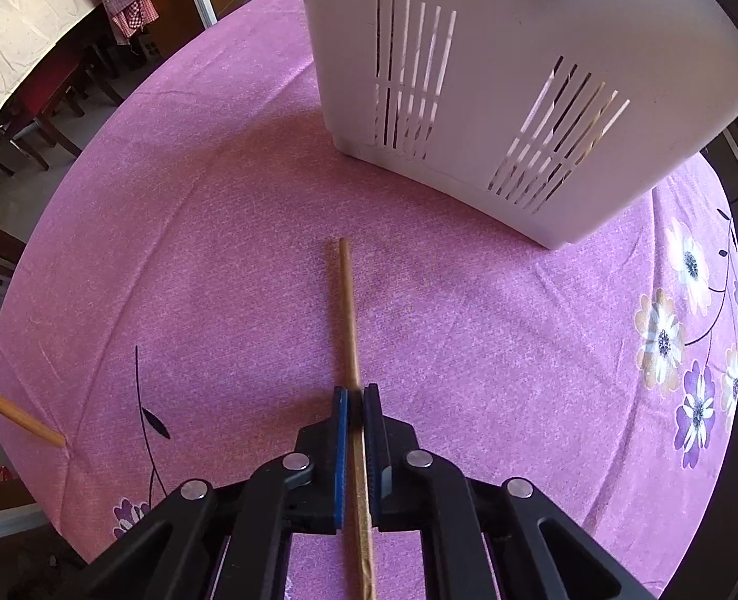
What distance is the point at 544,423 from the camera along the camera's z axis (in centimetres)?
12.5

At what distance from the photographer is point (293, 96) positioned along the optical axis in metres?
0.169

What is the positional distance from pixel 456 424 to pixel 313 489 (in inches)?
2.95

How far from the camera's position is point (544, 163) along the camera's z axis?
0.098 m

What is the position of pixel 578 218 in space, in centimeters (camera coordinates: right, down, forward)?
(8.8, -3.5, 11.2)

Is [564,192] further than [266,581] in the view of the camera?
Yes

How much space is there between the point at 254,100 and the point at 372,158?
0.098 meters

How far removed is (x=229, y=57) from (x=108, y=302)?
0.207 metres

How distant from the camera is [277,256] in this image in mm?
143

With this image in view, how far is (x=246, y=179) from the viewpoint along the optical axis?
153 millimetres

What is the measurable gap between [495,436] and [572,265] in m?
0.095

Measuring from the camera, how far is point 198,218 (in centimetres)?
14.8

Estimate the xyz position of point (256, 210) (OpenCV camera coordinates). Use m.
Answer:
(-0.055, -0.045, 0.149)

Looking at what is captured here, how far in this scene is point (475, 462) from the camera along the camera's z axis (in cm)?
12.1

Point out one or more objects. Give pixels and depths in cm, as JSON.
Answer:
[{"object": "white slotted utensil holder", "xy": [510, 78], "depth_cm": 7.3}]

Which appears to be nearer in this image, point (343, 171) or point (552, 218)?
point (552, 218)

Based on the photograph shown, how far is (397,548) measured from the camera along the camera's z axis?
0.110m

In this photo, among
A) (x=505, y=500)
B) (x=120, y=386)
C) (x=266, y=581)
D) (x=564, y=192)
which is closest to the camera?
(x=266, y=581)
